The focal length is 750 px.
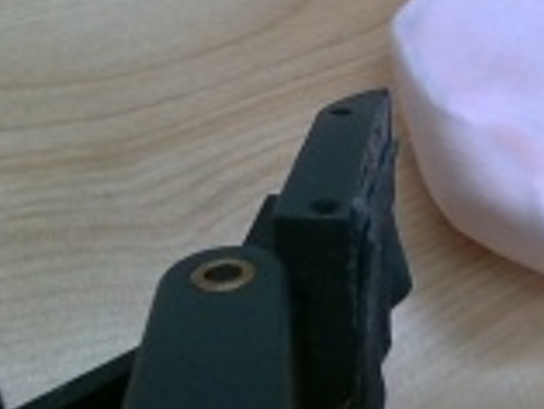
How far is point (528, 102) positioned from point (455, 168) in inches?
1.42

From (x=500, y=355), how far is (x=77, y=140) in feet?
0.282

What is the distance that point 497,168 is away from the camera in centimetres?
12.8

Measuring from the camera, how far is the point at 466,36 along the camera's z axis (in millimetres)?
158

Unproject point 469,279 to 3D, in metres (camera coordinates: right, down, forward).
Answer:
(0.038, 0.014, 0.141)

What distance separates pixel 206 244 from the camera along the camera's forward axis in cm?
14.0

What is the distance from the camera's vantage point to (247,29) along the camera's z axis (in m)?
0.162

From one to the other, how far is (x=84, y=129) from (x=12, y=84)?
0.016m

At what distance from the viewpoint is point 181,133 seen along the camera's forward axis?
149 millimetres

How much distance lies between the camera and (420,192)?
147 mm

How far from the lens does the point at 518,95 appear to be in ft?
0.508

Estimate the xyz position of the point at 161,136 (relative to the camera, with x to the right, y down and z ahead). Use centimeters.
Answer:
(-2.0, -1.3, 14.9)

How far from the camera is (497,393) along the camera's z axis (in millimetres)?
132

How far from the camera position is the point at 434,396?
13.1cm

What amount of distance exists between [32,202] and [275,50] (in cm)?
5.5

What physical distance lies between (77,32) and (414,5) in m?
0.069

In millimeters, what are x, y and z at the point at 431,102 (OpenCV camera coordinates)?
(30, -19, 140)
